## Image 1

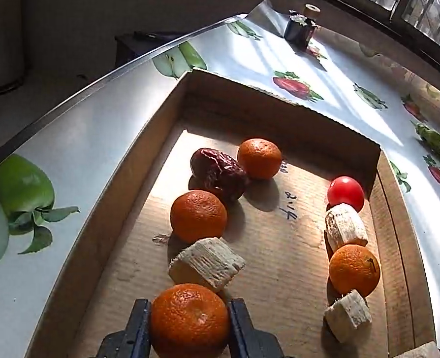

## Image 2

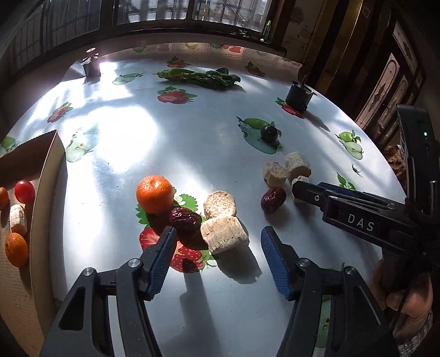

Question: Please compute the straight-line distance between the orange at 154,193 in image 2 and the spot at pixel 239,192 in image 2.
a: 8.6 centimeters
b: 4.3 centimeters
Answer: a: 8.6 centimeters

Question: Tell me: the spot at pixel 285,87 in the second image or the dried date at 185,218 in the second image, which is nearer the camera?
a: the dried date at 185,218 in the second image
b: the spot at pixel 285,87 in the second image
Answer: a: the dried date at 185,218 in the second image

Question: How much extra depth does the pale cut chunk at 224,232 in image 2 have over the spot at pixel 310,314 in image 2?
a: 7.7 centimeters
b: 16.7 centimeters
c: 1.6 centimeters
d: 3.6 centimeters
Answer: a: 7.7 centimeters

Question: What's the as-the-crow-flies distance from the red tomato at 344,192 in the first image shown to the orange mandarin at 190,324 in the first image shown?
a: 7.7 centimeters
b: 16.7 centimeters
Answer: b: 16.7 centimeters

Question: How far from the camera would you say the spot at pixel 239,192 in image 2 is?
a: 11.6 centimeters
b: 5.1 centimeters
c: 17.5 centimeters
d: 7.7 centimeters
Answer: c: 17.5 centimeters

